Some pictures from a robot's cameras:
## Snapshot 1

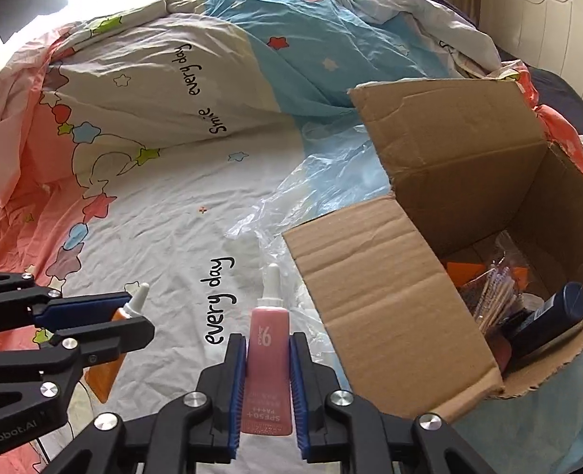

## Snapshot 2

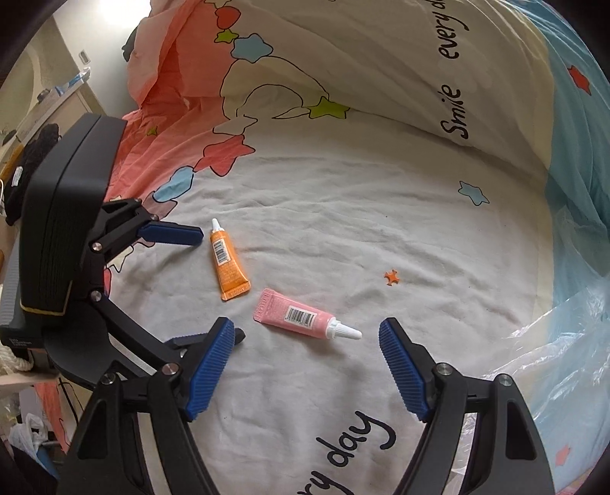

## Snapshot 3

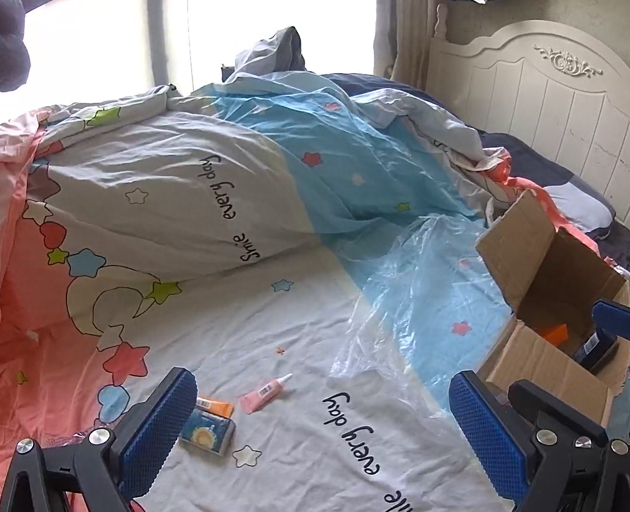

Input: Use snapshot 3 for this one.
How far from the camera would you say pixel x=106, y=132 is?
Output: Its depth is about 436 millimeters.
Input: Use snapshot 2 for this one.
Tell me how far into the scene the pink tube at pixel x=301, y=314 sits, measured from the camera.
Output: I'd estimate 142 millimeters.
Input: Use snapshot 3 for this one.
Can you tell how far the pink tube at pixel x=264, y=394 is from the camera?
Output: It's 350 millimeters away.
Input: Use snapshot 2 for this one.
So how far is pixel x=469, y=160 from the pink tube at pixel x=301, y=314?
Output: About 238 millimeters.
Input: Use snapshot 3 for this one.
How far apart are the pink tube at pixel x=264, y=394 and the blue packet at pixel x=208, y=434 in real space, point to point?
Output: Looks like 88 millimeters.
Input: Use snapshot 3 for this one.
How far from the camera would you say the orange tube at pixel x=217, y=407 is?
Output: It's 333 millimeters away.
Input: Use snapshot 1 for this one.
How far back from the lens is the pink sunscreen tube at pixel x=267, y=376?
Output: Its depth is about 106 millimeters.
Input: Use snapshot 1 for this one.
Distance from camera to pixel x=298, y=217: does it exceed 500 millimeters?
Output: no
